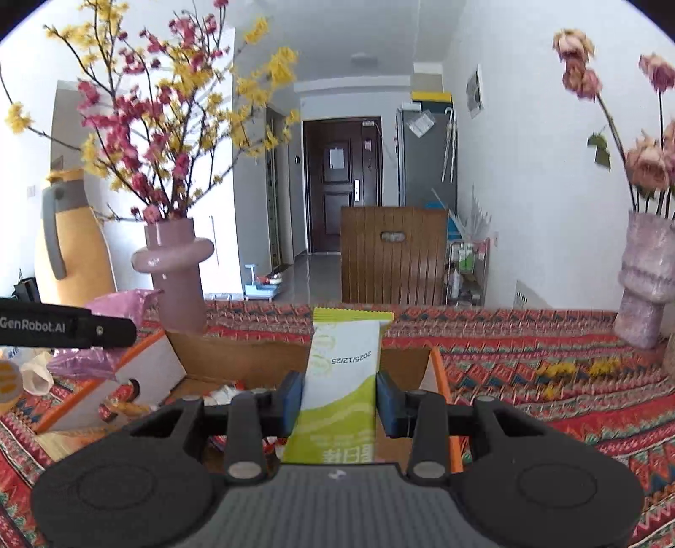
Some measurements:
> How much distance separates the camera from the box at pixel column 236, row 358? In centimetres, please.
about 34.5 centimetres
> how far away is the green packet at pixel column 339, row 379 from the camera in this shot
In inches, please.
about 5.1 inches
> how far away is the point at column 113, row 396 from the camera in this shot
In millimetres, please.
about 253 millimetres
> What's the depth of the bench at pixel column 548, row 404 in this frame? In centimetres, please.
about 28.8 centimetres
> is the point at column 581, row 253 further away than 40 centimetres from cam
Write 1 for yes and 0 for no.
1
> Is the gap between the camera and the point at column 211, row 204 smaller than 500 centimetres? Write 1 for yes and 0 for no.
1
